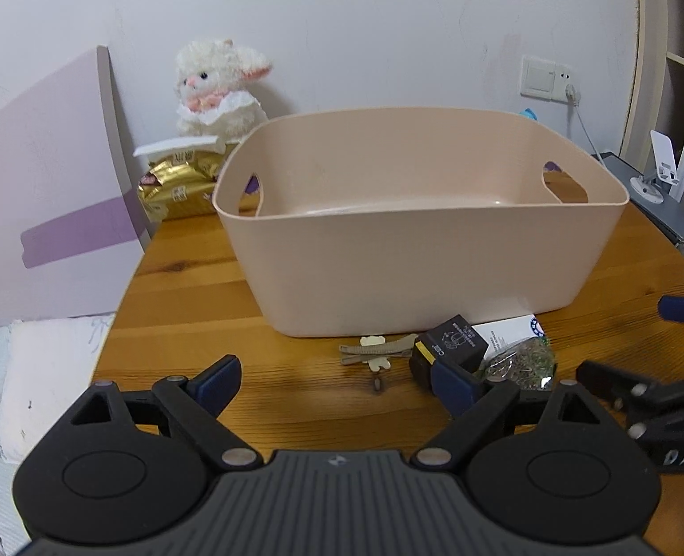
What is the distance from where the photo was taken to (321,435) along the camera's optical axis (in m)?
0.196

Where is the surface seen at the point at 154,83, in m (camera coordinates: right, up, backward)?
(-0.341, 0.356, -0.457)

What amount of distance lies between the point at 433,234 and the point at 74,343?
2.615ft

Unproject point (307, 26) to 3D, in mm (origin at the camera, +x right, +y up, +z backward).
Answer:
(-58, 426, -441)

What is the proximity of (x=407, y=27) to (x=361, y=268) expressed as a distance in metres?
0.521

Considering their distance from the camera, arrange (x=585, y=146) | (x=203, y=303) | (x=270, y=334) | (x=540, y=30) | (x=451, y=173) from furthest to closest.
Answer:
(x=585, y=146) → (x=540, y=30) → (x=451, y=173) → (x=203, y=303) → (x=270, y=334)

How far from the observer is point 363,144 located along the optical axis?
0.332 meters

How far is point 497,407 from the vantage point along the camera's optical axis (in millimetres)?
79

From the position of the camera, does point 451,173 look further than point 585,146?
No

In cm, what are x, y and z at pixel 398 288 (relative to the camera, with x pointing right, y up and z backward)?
(3.5, -0.7, -20.3)

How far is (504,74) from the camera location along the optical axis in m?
0.517

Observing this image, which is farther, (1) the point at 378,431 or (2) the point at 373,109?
(2) the point at 373,109

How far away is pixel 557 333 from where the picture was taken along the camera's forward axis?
0.767 ft

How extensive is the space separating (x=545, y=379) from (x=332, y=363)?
151 millimetres

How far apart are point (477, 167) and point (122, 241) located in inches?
24.32

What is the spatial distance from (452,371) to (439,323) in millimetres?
115

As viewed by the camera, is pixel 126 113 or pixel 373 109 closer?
pixel 373 109

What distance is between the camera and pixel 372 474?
0.181 feet

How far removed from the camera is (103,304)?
2.036 ft

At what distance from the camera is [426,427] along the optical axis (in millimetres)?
194

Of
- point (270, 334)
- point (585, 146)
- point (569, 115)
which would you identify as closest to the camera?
point (270, 334)

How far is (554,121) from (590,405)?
2.539ft

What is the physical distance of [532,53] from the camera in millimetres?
480
